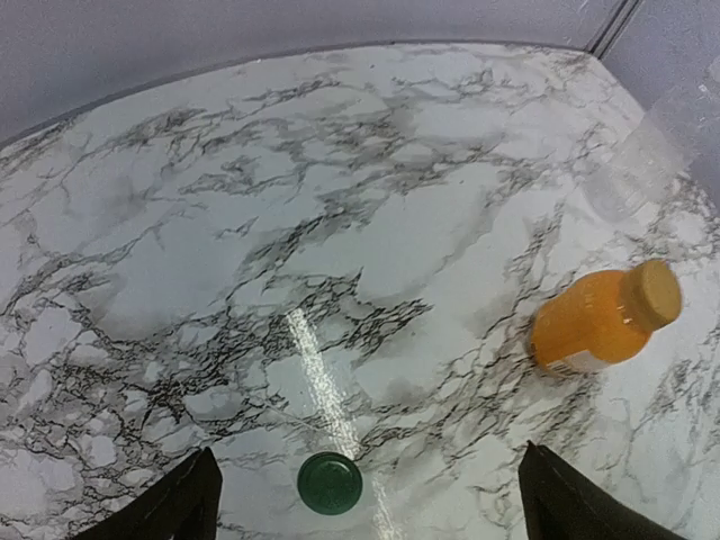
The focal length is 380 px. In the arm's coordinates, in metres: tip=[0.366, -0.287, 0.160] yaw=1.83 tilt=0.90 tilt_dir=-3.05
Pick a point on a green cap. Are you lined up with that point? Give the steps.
Green cap: pixel (329, 478)
Where the gripper would land if lowered straight down: (328, 461)
Error right in the image ≈ 0.001 m
Error up in the image ≈ -0.012 m
Image right, in the arm's axes = (cos(yaw), sin(yaw)) = (cos(1.83), sin(1.83)) = (-0.256, 0.967)
Image up, in the arm's axes = (-sin(yaw), cos(yaw)) = (-0.967, -0.256)
Move = error right × image right + error up × image up = 0.001 × (-0.256, 0.967) + (-0.012) × (-0.967, -0.256) = (0.011, 0.004) m
Target = tip + move = (0.366, -0.287) + (0.011, 0.004) = (0.377, -0.283) m
Length of the move = √(0.011² + 0.004²) = 0.012 m
Lined up (within 0.02 m)? 0.012 < 0.02, so yes
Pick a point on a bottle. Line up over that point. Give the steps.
Bottle: pixel (603, 320)
Where the gripper would land if lowered straight down: (328, 461)
Error right in the image ≈ 0.154 m
Error up in the image ≈ 0.068 m
Image right, in the arm's axes = (cos(yaw), sin(yaw)) = (cos(1.83), sin(1.83)) = (-0.256, 0.967)
Image up, in the arm's axes = (-sin(yaw), cos(yaw)) = (-0.967, -0.256)
Move = error right × image right + error up × image up = 0.154 × (-0.256, 0.967) + 0.068 × (-0.967, -0.256) = (-0.105, 0.132) m
Target = tip + move = (0.366, -0.287) + (-0.105, 0.132) = (0.261, -0.155) m
Length of the move = √((-0.105)² + 0.132²) = 0.169 m
Lined up before the move (within 0.02 m)? 0.169 ≥ 0.02, so no
